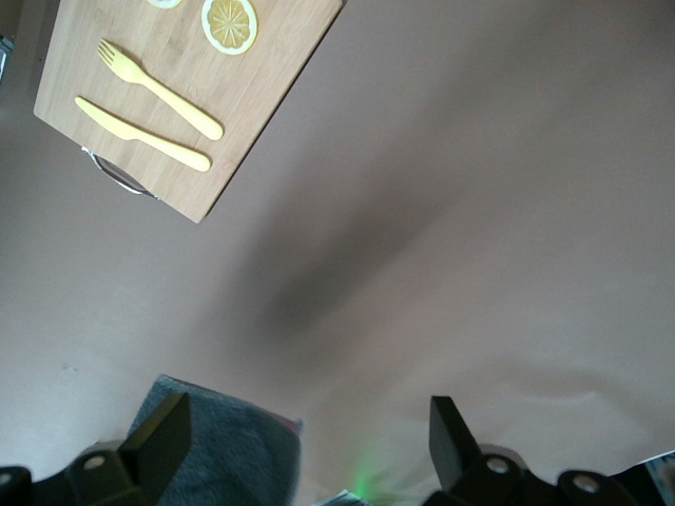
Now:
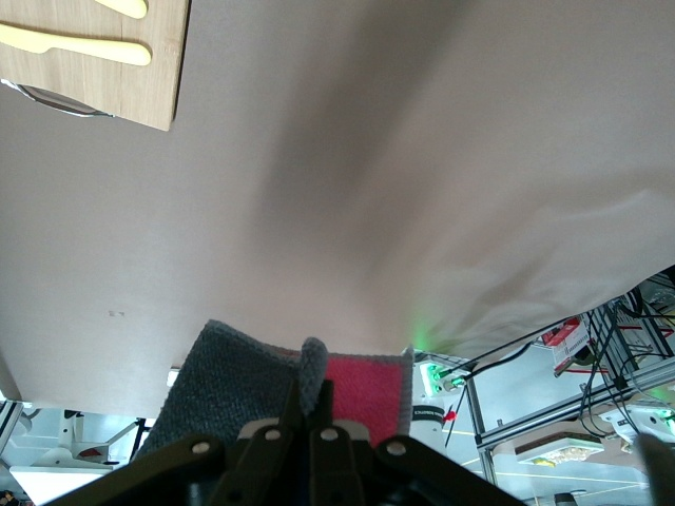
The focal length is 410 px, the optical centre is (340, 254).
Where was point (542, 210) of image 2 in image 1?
[501, 384]
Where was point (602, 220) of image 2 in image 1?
[554, 410]
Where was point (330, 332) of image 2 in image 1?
hidden
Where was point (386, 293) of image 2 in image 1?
[340, 425]
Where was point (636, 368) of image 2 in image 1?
out of view
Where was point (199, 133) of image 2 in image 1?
[223, 233]
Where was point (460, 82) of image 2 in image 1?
[449, 258]
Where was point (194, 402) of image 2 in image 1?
moved
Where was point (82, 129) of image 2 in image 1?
[126, 200]
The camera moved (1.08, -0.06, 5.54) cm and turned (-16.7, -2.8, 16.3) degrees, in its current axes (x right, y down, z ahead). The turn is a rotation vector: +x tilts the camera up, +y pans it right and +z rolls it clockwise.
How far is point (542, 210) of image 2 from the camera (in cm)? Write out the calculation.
Match in image 1: (501, 384)
Lens distortion: small
Corrected for the turn = (501, 384) rotated by (16.7, 2.8, -16.3) degrees = (532, 211)
Parallax in x = 532 − 542 = -10 px
Pixels from centre = 532 − 340 = 192 px
Depth = (focal length × move right − pixels from centre × move ahead) ÷ parallax = (410 × 1.08 − 192 × 5.54) ÷ (-10) = (442.8 − 1063.68) ÷ (-10) = -620.88 ÷ (-10) = 62.1 cm
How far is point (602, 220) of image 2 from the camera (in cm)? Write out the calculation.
Match in image 1: (554, 410)
Lens distortion: small
Corrected for the turn = (554, 410) rotated by (16.7, 2.8, -16.3) degrees = (588, 221)
Parallax in x = 588 − 602 = -14 px
Pixels from centre = 588 − 340 = 248 px
Depth = (focal length × move right − pixels from centre × move ahead) ÷ parallax = (410 × 1.08 − 248 × 5.54) ÷ (-14) = (442.8 − 1373.92) ÷ (-14) = -931.12 ÷ (-14) = 66.5 cm
